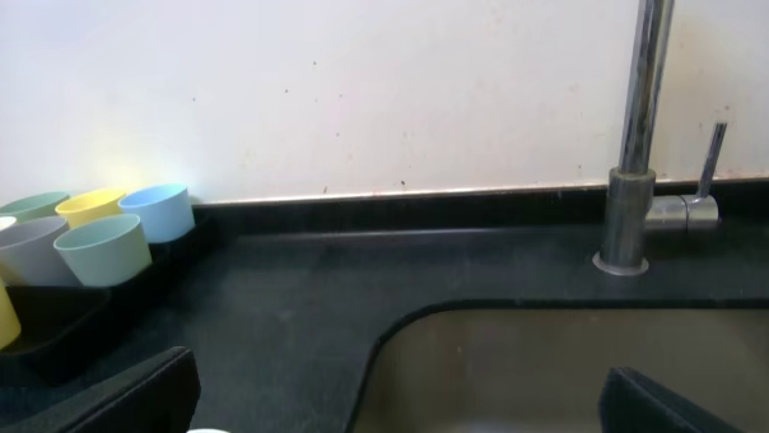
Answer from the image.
Is the tray at pixel column 70, row 334 to the right or left of the gripper in the image?
(A) left
(B) right
-> (A) left
Relative to the tap at pixel column 643, row 140, how far left/right, up/down and forward/back is the tray at pixel column 70, row 334, using the camera's directions?
(A) 483 mm to the left, 163 mm up, 4 mm back
(B) 483 mm to the right, 163 mm up, 4 mm back
(C) 483 mm to the right, 163 mm down, 4 mm back
(D) 483 mm to the left, 163 mm down, 4 mm back
-> (D) 483 mm to the left, 163 mm down, 4 mm back
Taking the coloured cups at pixel column 107, row 248 as the fixed target, in which direction, right or left, must the tap at pixel column 643, row 140 travel within the frame?
(A) right
(B) left
-> (B) left
The direction from the tap at pixel column 643, row 140 to the coloured cups at pixel column 107, row 248 in the image: down or up?
(A) down
(B) up
-> (A) down
